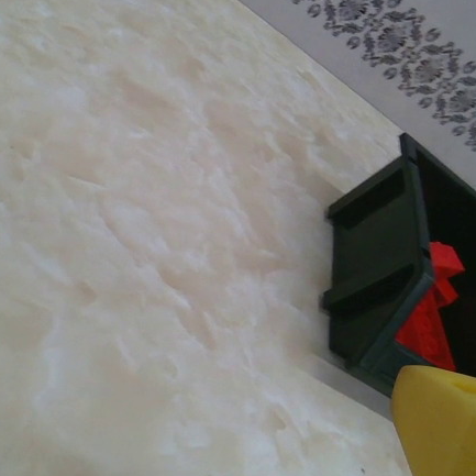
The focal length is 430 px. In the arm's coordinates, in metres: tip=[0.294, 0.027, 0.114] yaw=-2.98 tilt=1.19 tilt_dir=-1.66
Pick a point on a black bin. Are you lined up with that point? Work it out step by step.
Black bin: at (379, 246)
Going straight down, the gripper lands at: (37, 459)
Offset right in the picture ≈ 0.182 m
Offset up in the picture ≈ 0.132 m
Picture right, in the arm's axes = (cos(yaw), sin(yaw)) = (cos(-2.98), sin(-2.98)) = (-0.987, -0.161)
Picture up, in the arm's axes = (-sin(yaw), cos(yaw)) = (0.161, -0.987)
Move = offset right × picture right + offset up × picture up = 0.182 × (-0.987, -0.161) + 0.132 × (0.161, -0.987) = (-0.158, -0.160) m
Goal = tip + move = (0.294, 0.027) + (-0.158, -0.160) = (0.136, -0.133) m
Distance to move = √((-0.158)² + (-0.160)²) = 0.225 m
Lined up (within 0.02 m)? 0.225 ≥ 0.02, so no
